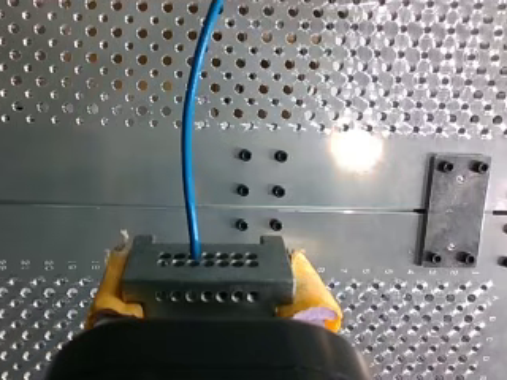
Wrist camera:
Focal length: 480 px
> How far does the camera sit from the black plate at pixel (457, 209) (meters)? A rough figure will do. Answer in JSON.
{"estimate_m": 0.41}
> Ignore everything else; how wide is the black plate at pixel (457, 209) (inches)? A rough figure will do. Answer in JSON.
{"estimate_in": 2}
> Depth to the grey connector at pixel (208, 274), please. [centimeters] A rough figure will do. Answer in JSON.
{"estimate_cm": 11}
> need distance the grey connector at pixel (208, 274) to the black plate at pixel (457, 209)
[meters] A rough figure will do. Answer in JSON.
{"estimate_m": 0.37}
